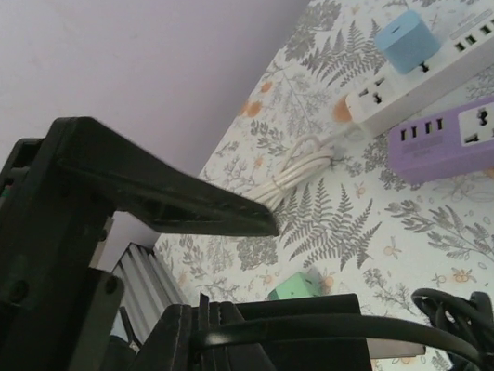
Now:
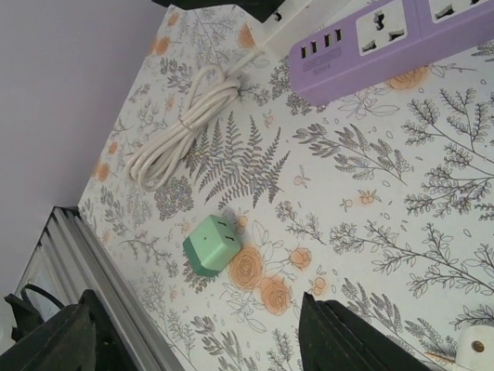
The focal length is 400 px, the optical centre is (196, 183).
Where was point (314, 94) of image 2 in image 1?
[411, 174]
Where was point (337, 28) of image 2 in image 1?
[439, 118]
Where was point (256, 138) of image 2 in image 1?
[347, 205]
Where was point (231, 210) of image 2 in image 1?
[317, 270]
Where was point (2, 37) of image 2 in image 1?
[116, 89]
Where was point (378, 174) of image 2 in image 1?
[474, 255]
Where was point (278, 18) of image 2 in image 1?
[377, 100]
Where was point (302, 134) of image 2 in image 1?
[394, 208]
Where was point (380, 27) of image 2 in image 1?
[483, 123]
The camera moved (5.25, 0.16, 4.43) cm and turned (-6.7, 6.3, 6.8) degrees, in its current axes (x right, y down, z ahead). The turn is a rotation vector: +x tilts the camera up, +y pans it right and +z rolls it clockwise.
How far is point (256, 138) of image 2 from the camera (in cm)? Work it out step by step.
In image 1: (347, 205)
Lens distortion: small
Corrected for the turn = (347, 205) rotated by (6.7, -6.3, -6.8) degrees = (298, 143)
Parallax in x = 298 - 256 = 42 px
Pixels from centre = 298 - 196 = 102 px
Depth = (focal length * move right - pixels from centre * move ahead) / parallax = (400 * 5.25 - 102 * 4.43) / 42 = (2100 - 451.86) / 42 = 1648.14 / 42 = 39.2 cm
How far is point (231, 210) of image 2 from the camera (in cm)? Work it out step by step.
In image 1: (317, 270)
Lens distortion: small
Corrected for the turn = (317, 270) rotated by (6.7, -6.3, -6.8) degrees = (275, 209)
Parallax in x = 275 - 231 = 44 px
Pixels from centre = 275 - 196 = 79 px
Depth = (focal length * move right - pixels from centre * move ahead) / parallax = (400 * 5.25 - 79 * 4.43) / 44 = (2100 - 349.97) / 44 = 1750.03 / 44 = 39.8 cm
